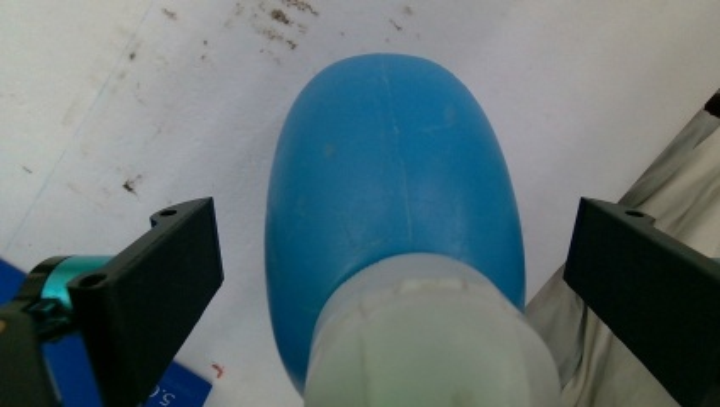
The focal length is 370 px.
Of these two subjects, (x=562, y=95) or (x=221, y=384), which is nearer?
(x=562, y=95)

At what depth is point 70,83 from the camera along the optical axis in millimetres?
208

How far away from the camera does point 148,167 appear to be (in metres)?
0.22

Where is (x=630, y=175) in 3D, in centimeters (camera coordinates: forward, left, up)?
(23.9, -17.7, 1.8)

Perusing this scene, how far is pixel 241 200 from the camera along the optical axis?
22.8 centimetres

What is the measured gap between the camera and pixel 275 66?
21.2 cm

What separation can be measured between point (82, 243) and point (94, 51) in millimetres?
115

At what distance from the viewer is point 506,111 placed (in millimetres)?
224

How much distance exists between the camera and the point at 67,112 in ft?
0.69

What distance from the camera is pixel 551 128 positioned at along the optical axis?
0.749 feet

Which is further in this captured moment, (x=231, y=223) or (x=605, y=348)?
(x=605, y=348)

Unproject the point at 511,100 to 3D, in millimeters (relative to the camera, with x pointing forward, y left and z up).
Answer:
(223, -92, 63)

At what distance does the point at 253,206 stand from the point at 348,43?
0.369 ft

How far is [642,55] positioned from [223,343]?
32.3cm

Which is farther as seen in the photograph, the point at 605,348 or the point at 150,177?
the point at 605,348

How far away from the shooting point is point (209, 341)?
0.25m

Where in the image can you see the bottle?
[394, 189]

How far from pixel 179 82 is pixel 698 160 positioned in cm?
44.6
